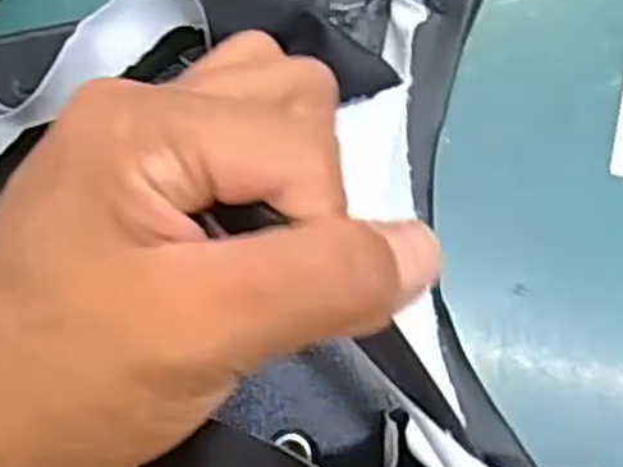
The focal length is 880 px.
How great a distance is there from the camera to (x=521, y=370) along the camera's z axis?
11.70 inches

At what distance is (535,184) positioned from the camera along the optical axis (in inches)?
11.87

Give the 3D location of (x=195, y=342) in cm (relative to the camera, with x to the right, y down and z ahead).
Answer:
(-2.0, 1.8, 14.7)

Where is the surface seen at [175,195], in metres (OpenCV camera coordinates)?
(-0.026, -0.007, 0.161)

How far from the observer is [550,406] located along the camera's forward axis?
0.975 feet

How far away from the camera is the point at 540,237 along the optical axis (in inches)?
11.86

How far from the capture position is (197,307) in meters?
0.148

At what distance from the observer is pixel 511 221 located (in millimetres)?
301

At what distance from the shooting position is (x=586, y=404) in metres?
0.299

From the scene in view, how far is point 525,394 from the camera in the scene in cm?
29.7

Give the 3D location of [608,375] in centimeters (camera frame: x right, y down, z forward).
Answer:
(8.4, 4.1, 30.0)

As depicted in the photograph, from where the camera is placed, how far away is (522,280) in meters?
0.299
